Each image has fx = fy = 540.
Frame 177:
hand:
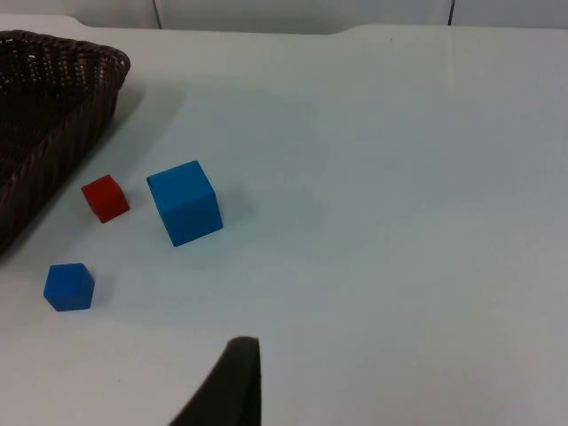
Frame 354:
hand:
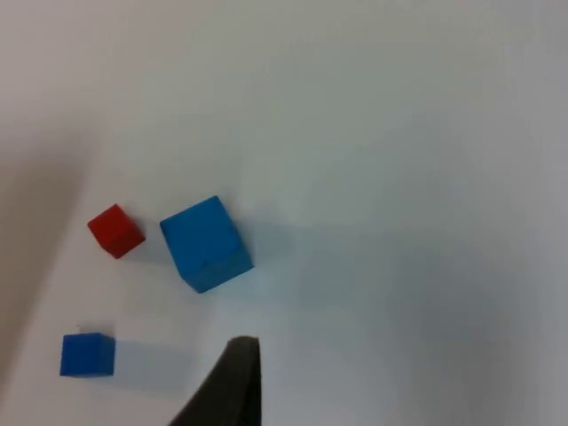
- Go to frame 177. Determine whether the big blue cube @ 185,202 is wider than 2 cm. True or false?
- True.
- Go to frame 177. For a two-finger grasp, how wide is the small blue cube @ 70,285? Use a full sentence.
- A grasp on the small blue cube @ 70,285 requires a jaw opening of about 4.0 cm.
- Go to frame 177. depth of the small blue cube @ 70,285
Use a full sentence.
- From where the picture was taken, the small blue cube @ 70,285 is about 44.1 cm away.
